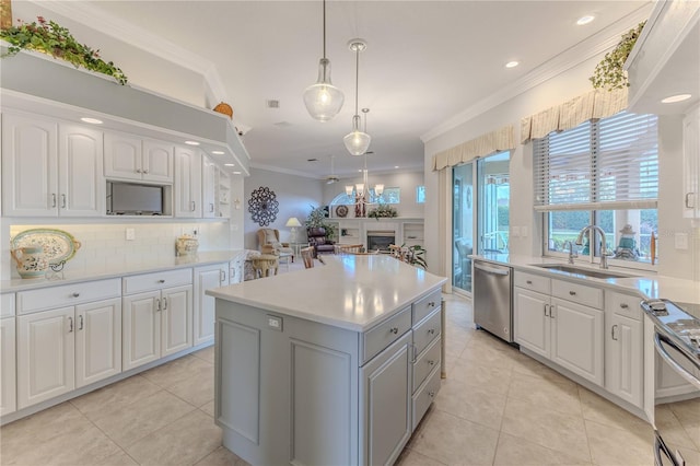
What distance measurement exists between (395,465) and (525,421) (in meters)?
1.02

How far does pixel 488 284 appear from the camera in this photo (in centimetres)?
343

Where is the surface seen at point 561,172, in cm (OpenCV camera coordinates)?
(231, -66, 324)

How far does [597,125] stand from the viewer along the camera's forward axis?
2.92 m

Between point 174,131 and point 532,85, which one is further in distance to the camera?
point 532,85

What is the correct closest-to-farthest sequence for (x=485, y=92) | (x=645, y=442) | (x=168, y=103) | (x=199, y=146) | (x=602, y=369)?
(x=645, y=442), (x=602, y=369), (x=168, y=103), (x=199, y=146), (x=485, y=92)

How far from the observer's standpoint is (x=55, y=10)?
7.47 feet

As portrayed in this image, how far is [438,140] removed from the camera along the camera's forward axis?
5.51m

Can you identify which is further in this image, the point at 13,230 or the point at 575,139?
the point at 575,139

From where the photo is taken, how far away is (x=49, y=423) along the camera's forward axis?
78.9 inches

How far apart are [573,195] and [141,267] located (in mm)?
4338

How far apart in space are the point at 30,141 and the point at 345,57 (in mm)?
2720

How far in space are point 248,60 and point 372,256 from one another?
2525mm

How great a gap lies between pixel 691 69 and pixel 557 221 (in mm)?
2129

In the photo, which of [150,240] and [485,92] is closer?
[150,240]

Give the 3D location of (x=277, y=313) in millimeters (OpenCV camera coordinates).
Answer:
(-367, 406, 1497)

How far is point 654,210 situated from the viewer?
8.24 feet

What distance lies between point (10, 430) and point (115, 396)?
0.54m

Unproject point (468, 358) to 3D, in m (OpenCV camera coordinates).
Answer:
(1.20, 1.27, 3.01)

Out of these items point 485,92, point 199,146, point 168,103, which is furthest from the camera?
point 485,92

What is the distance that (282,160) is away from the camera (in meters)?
8.40

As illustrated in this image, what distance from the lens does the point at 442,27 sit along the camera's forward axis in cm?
263

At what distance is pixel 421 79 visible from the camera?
3588 millimetres
